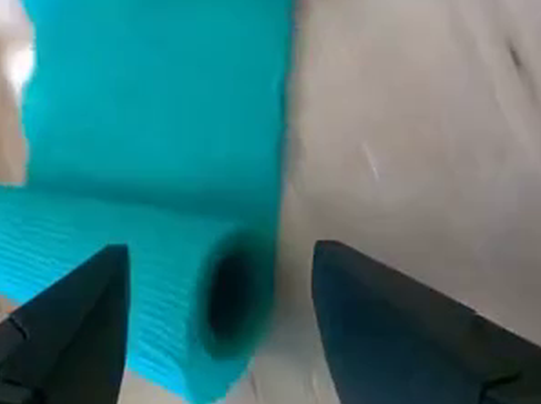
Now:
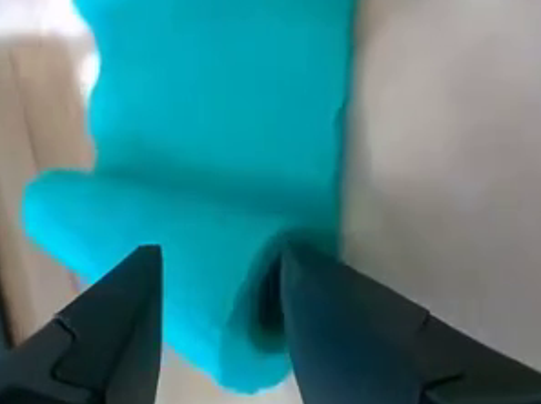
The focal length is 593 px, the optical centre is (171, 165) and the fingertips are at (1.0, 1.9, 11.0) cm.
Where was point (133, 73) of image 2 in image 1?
[73, 63]
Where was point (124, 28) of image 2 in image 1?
[66, 13]
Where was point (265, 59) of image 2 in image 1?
[199, 45]
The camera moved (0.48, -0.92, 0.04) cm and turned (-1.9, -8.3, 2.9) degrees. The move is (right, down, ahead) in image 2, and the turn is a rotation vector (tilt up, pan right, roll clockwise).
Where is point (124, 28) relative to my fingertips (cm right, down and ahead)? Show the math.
Match in image 1: (66, 13)
Lens distortion: small
With the camera's turn undone = (66, 13) rotated by (1.9, 8.3, -2.9) degrees = (144, -2)
Disparity in y = -2 − 28 = -30 px
Pixels from centre = -2 − 165 = -167 px
Depth = (focal length × move down − pixels from centre × move ahead) / disparity = (593 × (-0.92) − (-167) × 0.04) / (-30) = (-545.56 − (-6.68)) / (-30) = -538.88 / (-30) = 18.0 cm
Right of the camera = (x − centre x) × depth / focal length = (124 − 171) × 18.0 / 593 = -1.4 cm
Down from the camera = (y − centre y) × depth / focal length = (28 − 165) × 18.0 / 593 = -4.2 cm
From the fingertips = (right, down, depth) − fingertips = (-1.4, -4.2, 18.0) − (1.0, 1.9, 11.0) = (-2.4, -6.1, 7.0) cm
If I closed now, would that point be between the fingertips? no
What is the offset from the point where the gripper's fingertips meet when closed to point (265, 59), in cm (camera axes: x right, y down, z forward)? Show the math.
Match in image 1: (199, 45)
Lens distortion: small
With the camera's turn undone = (199, 45) rotated by (1.9, 8.3, -2.9) degrees = (280, 19)
Disparity in y = 19 − 59 = -40 px
Pixels from centre = 19 − 165 = -146 px
Depth = (focal length × move down − pixels from centre × move ahead) / disparity = (593 × (-0.92) − (-146) × 0.04) / (-40) = (-545.56 − (-5.84)) / (-40) = -539.72 / (-40) = 13.5 cm
Right of the camera = (x − centre x) × depth / focal length = (265 − 171) × 13.5 / 593 = 2.1 cm
Down from the camera = (y − centre y) × depth / focal length = (59 − 165) × 13.5 / 593 = -2.4 cm
From the fingertips = (right, down, depth) − fingertips = (2.1, -2.4, 13.5) − (1.0, 1.9, 11.0) = (1.1, -4.3, 2.5) cm
If I closed now, would that point be between the fingertips? no
